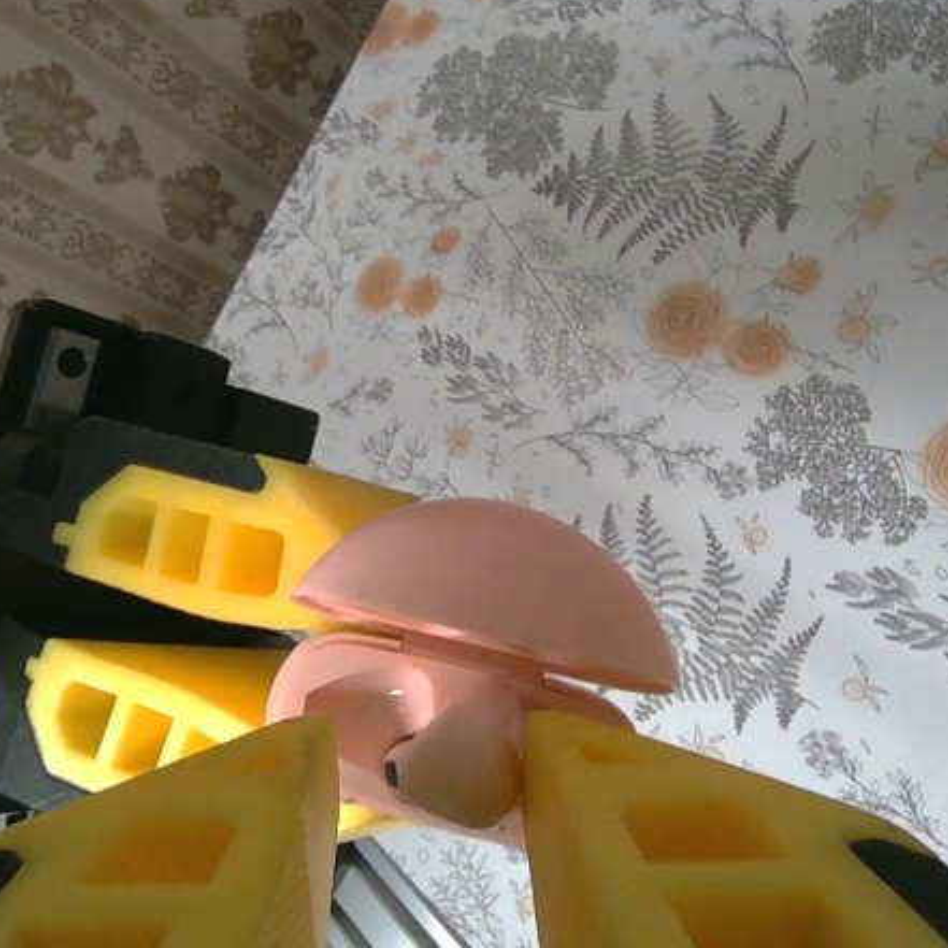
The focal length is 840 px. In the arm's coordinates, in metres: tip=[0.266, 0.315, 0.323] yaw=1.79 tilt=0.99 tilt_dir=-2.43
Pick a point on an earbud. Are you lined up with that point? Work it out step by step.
Earbud: at (458, 770)
Going straight down, the gripper lands at: (440, 751)
Error right in the image ≈ 0.003 m
Error up in the image ≈ -0.002 m
Image right, in the arm's axes = (cos(yaw), sin(yaw)) = (cos(1.79), sin(1.79)) = (-0.217, 0.976)
Image up, in the arm's axes = (-sin(yaw), cos(yaw)) = (-0.976, -0.217)
Move = error right · image right + error up · image up = 0.003 · (-0.217, 0.976) + (-0.002) · (-0.976, -0.217) = (0.001, 0.003) m
Goal = tip + move = (0.266, 0.315) + (0.001, 0.003) = (0.267, 0.318) m
Distance to move = √(0.001² + 0.003²) = 0.003 m
Lined up (within 0.02 m)? 0.003 < 0.02, so yes
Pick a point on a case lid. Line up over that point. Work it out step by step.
Case lid: at (495, 577)
Going straight down, the gripper lands at: (440, 751)
Error right in the image ≈ 0.011 m
Error up in the image ≈ 0.018 m
Image right, in the arm's axes = (cos(yaw), sin(yaw)) = (cos(1.79), sin(1.79)) = (-0.217, 0.976)
Image up, in the arm's axes = (-sin(yaw), cos(yaw)) = (-0.976, -0.217)
Move = error right · image right + error up · image up = 0.011 · (-0.217, 0.976) + 0.018 · (-0.976, -0.217) = (-0.020, 0.007) m
Goal = tip + move = (0.266, 0.315) + (-0.020, 0.007) = (0.246, 0.322) m
Distance to move = √((-0.020)² + 0.007²) = 0.021 m
Lined up before moving (within 0.02 m)? 0.021 ≥ 0.02, so no
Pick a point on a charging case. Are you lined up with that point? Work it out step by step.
Charging case: at (452, 594)
Going straight down, the gripper lands at: (440, 751)
Error right in the image ≈ 0.007 m
Error up in the image ≈ 0.016 m
Image right, in the arm's axes = (cos(yaw), sin(yaw)) = (cos(1.79), sin(1.79)) = (-0.217, 0.976)
Image up, in the arm's axes = (-sin(yaw), cos(yaw)) = (-0.976, -0.217)
Move = error right · image right + error up · image up = 0.007 · (-0.217, 0.976) + 0.016 · (-0.976, -0.217) = (-0.017, 0.003) m
Goal = tip + move = (0.266, 0.315) + (-0.017, 0.003) = (0.249, 0.318) m
Distance to move = √((-0.017)² + 0.003²) = 0.017 m
Lined up (within 0.02 m)? 0.017 < 0.02, so yes
